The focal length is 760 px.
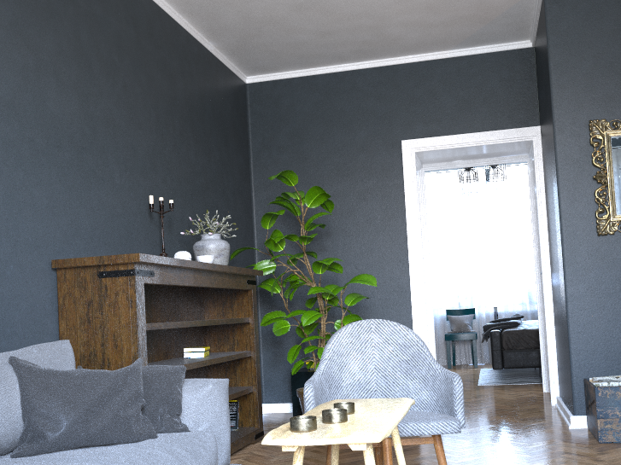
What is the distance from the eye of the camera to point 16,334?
129 inches

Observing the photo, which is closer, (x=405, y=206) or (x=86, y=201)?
(x=86, y=201)

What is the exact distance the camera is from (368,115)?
21.7ft

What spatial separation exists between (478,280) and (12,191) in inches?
324

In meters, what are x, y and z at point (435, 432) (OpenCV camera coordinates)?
(0.49, 0.78, 2.91)

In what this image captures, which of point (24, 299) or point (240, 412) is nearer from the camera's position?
point (24, 299)

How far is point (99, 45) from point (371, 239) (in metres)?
3.01

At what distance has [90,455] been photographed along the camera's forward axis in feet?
8.15

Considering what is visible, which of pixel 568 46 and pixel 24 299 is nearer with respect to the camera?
pixel 24 299

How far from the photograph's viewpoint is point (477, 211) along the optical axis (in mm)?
10768

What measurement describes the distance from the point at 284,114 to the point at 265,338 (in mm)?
1991

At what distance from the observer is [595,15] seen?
5142 millimetres

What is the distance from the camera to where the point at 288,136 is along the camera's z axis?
6.77 metres

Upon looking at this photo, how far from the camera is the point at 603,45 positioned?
5113mm

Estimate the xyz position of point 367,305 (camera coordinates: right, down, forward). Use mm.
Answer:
(491, 623, 6464)

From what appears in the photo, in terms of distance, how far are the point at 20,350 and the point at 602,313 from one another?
3.66 meters

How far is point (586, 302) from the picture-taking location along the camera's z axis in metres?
4.98

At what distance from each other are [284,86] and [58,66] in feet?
10.5

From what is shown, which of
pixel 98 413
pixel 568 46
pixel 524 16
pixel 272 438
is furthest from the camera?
pixel 524 16

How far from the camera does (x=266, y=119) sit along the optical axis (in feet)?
22.4

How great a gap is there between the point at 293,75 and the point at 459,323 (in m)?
4.97

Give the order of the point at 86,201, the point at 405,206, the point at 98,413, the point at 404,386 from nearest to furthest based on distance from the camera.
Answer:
the point at 98,413 → the point at 404,386 → the point at 86,201 → the point at 405,206

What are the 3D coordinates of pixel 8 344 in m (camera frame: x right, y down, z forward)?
(-1.29, 0.48, 3.22)
